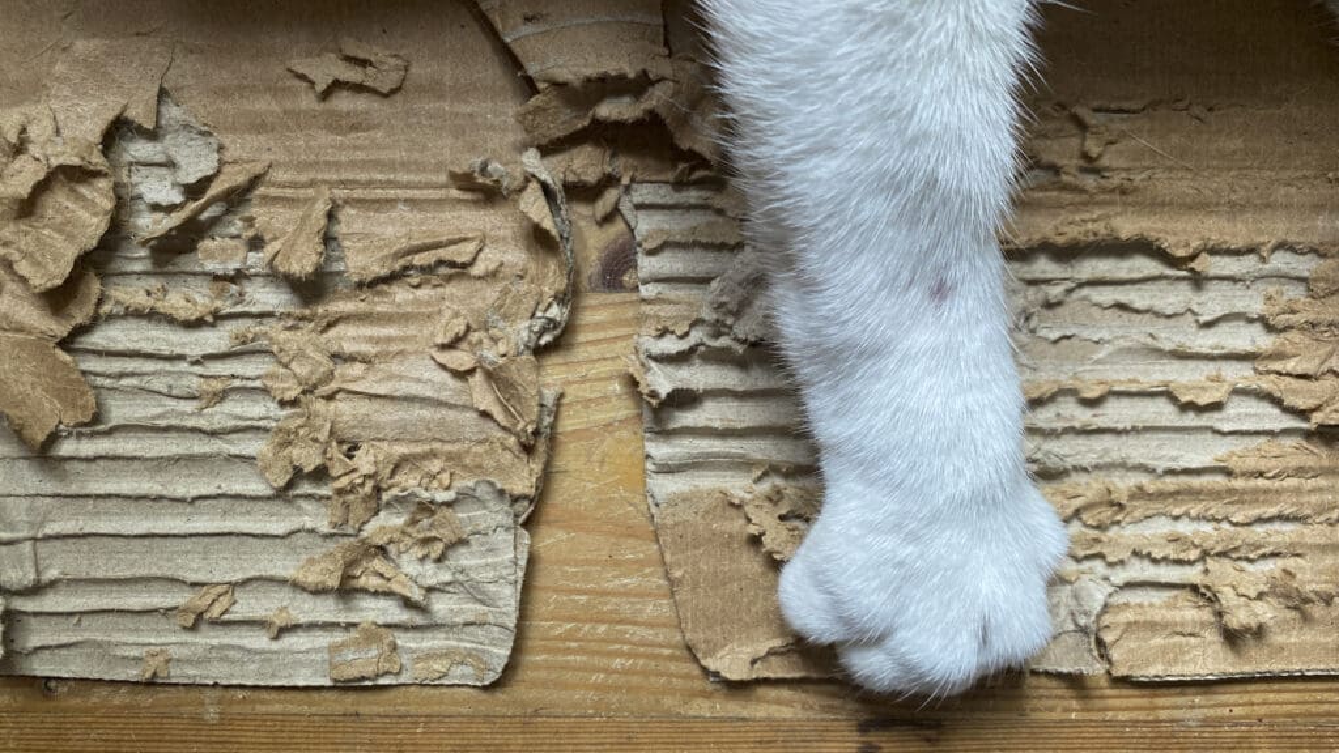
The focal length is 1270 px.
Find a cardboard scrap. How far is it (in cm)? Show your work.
Pixel: (353, 68)
Opposite edges: (288, 68), (408, 68)
Span in the image = 408 − 288 = 120 px
Real span ≈ 1.8 cm
Depth = focal length × real span / span in the image = 1270 × 1.8 / 120 = 19.1 cm
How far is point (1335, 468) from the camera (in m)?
0.202
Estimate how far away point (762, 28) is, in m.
0.169
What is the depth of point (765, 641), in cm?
19.7
